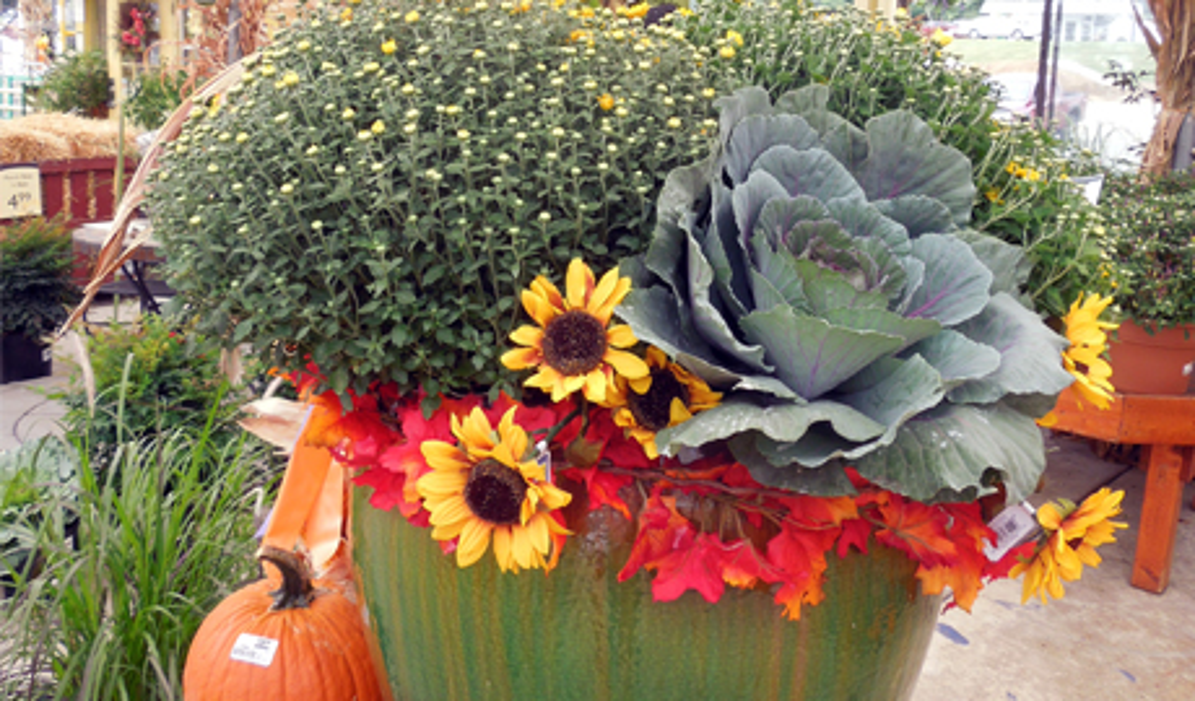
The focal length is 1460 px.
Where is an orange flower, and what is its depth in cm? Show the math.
Pixel: (575, 336)
Opposite edges: (567, 395), (580, 260)
Apparent size = sqrt((580 - 567)^2 + (395 - 260)^2) = 136 px
Physical size: about 9.7 cm
Depth = focal length * physical size / apparent size = 1460 * 9.7 / 136 = 104.1 cm
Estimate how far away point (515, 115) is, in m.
1.116
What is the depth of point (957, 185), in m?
1.174
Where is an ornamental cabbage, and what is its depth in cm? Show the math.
Pixel: (848, 310)
Opposite edges: (697, 164), (1030, 486)
Apparent size = sqrt((1030 - 697)^2 + (486 - 164)^2) = 463 px
Physical size: about 33.6 cm
Depth = focal length * physical size / apparent size = 1460 * 33.6 / 463 = 106.0 cm
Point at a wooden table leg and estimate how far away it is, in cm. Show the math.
Pixel: (1159, 517)
Opposite edges: (1149, 590), (1170, 447)
Apparent size = sqrt((1170 - 1149)^2 + (590 - 447)^2) = 145 px
Physical size: about 26.8 cm
Depth = focal length * physical size / apparent size = 1460 * 26.8 / 145 = 269.8 cm
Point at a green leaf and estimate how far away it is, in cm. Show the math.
Pixel: (959, 455)
Opposite edges: (855, 466), (1043, 445)
Apparent size = sqrt((1043 - 855)^2 + (466 - 445)^2) = 189 px
Physical size: about 13.0 cm
Depth = focal length * physical size / apparent size = 1460 * 13.0 / 189 = 100.4 cm
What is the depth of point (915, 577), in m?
1.167
